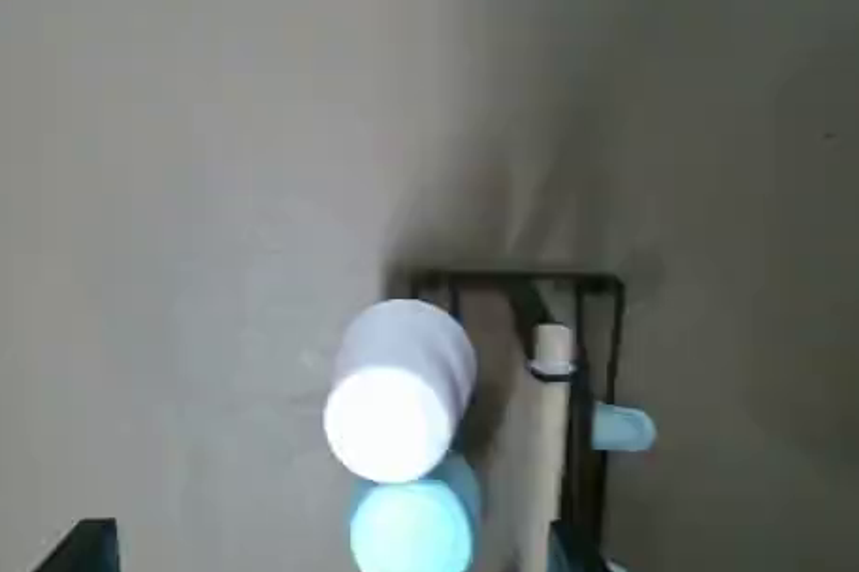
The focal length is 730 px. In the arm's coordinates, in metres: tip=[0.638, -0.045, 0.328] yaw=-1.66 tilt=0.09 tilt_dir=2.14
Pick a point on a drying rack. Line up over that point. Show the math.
Drying rack: at (441, 285)
Going straight down, the gripper lands at: (396, 323)
Gap right in the image ≈ 0.021 m
Gap up in the image ≈ -0.002 m
Image right, in the arm's axes = (cos(yaw), sin(yaw)) = (cos(-1.66), sin(-1.66)) = (-0.089, -0.996)
Image up, in the arm's axes = (-sin(yaw), cos(yaw)) = (0.996, -0.089)
Move = gap right × image right + gap up × image up = 0.021 × (-0.089, -0.996) + (-0.002) × (0.996, -0.089) = (-0.004, -0.021) m
New position = tip + move = (0.638, -0.045) + (-0.004, -0.021) = (0.634, -0.066) m
Distance to move = √((-0.004)² + (-0.021)²) = 0.021 m
Lined up before moving (within 0.02 m)? 0.021 ≥ 0.02, so no
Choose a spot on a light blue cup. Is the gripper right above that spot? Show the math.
Light blue cup: at (413, 529)
Going straight down, the gripper lands at: (396, 323)
Gap right in the image ≈ 0.010 m
Gap up in the image ≈ -0.087 m
Image right, in the arm's axes = (cos(yaw), sin(yaw)) = (cos(-1.66), sin(-1.66)) = (-0.089, -0.996)
Image up, in the arm's axes = (-sin(yaw), cos(yaw)) = (0.996, -0.089)
Move = gap right × image right + gap up × image up = 0.010 × (-0.089, -0.996) + (-0.087) × (0.996, -0.089) = (-0.088, -0.002) m
New position = tip + move = (0.638, -0.045) + (-0.088, -0.002) = (0.550, -0.047) m
Distance to move = √((-0.088)² + (-0.002)²) = 0.088 m
Lined up (within 0.02 m)? 0.088 ≥ 0.02, so no
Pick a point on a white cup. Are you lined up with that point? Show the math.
White cup: at (404, 364)
Going straight down, the gripper lands at: (396, 323)
Gap right in the image ≈ 0.005 m
Gap up in the image ≈ -0.012 m
Image right, in the arm's axes = (cos(yaw), sin(yaw)) = (cos(-1.66), sin(-1.66)) = (-0.089, -0.996)
Image up, in the arm's axes = (-sin(yaw), cos(yaw)) = (0.996, -0.089)
Move = gap right × image right + gap up × image up = 0.005 × (-0.089, -0.996) + (-0.012) × (0.996, -0.089) = (-0.012, -0.004) m
New position = tip + move = (0.638, -0.045) + (-0.012, -0.004) = (0.626, -0.049) m
Distance to move = √((-0.012)² + (-0.004)²) = 0.013 m
Lined up (within 0.02 m)? 0.013 < 0.02, so yes
